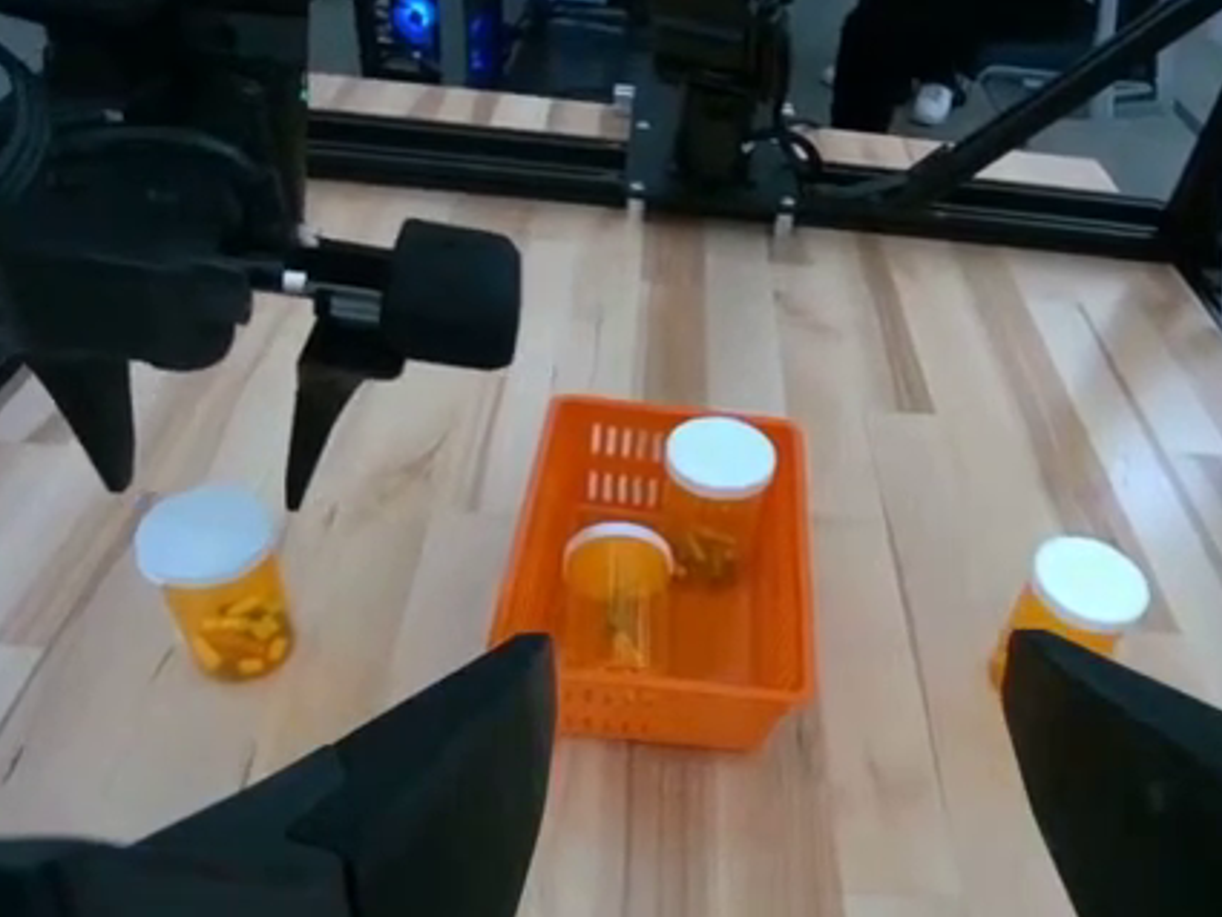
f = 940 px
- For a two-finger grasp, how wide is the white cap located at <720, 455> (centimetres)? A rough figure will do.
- 4 cm
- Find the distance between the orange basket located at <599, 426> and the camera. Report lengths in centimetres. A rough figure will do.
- 42 cm
